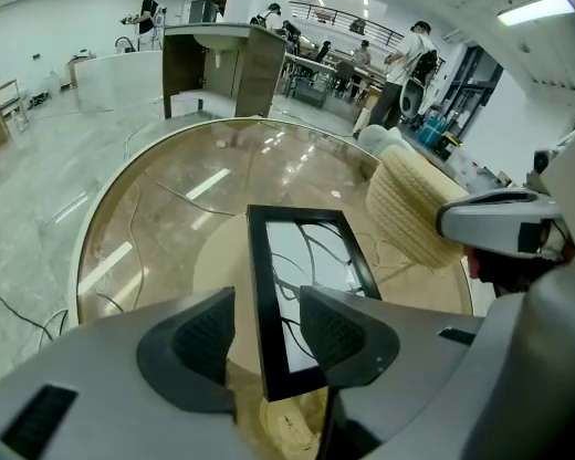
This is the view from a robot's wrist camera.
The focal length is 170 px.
Q: Please compute the straight-line distance between point column 126, row 186 and point column 200, row 81. (Unit: mm) Number only.
A: 1707
Q: Compute the depth of point column 283, row 54 in camera coordinates. (Unit: mm) Number only.
A: 814
Q: Can you tell me which is farther away, point column 200, row 81 or point column 126, row 186?
A: point column 200, row 81
Q: Report the depth value at point column 359, row 76. (Unit: mm) Number only.
A: 2987
Q: What's the distance to point column 310, row 107 from the camera position? (Unit: mm) Number only.
A: 2544
Q: How far off is point column 190, row 115 from whoever took this picture? (Unit: mm) Number only.
A: 1169
